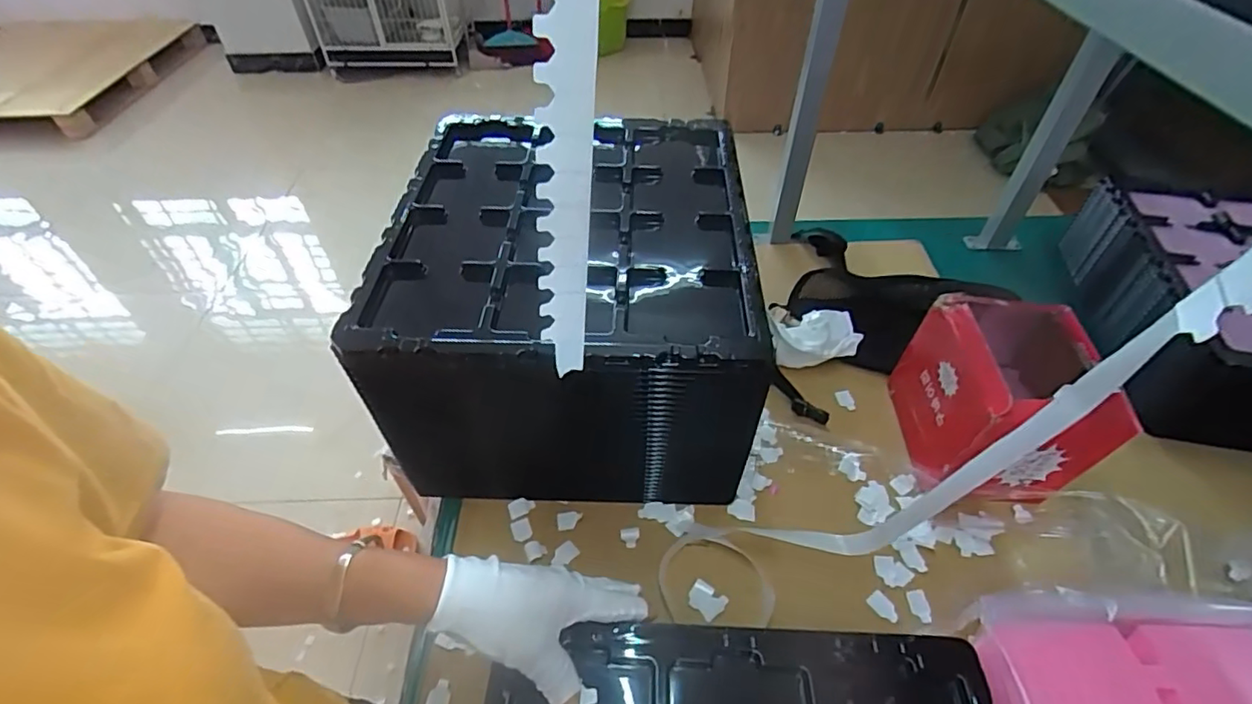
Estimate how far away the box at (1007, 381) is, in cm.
56.4
